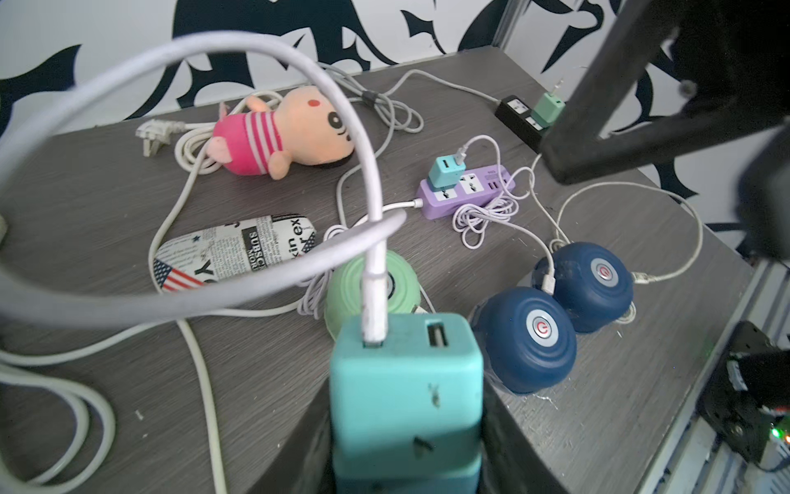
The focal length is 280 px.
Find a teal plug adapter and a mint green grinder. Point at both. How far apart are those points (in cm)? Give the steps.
Teal plug adapter: pixel (404, 388), depth: about 7.0 cm
Mint green grinder: pixel (344, 292), depth: about 21.9 cm
Gap in the image plane: about 4.7 cm
Depth gap = 21.9 - 7.0 = 14.9 cm
Distance = sqrt(gap in the image plane^2 + depth gap^2) = sqrt(4.7^2 + 14.9^2) = 15.6 cm
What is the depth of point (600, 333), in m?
0.379
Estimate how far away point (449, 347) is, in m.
0.074
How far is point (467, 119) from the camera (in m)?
0.560
